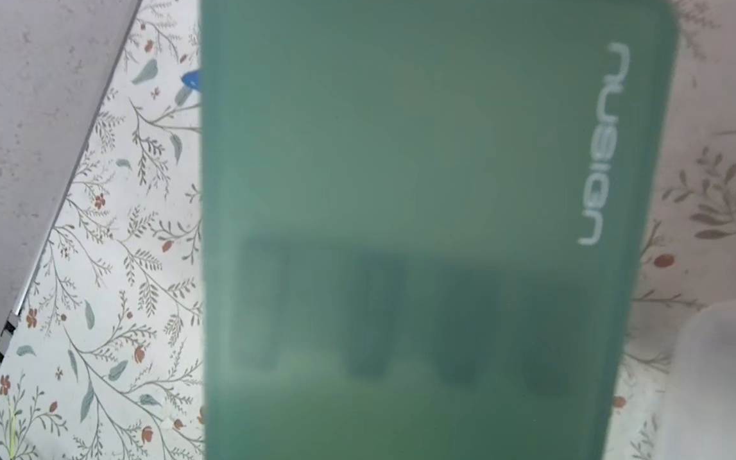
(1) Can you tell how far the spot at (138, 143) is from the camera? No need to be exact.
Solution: Around 0.40 metres.
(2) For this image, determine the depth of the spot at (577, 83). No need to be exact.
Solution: Roughly 0.07 metres.
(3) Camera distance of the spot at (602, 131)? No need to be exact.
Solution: About 0.06 metres from the camera.
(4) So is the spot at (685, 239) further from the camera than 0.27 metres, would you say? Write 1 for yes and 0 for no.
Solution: 0
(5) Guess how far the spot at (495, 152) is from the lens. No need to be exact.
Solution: Looks like 0.07 metres.
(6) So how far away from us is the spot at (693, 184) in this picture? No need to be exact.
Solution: The depth is 0.19 metres.
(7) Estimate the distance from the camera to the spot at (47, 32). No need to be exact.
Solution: Estimated at 0.47 metres.
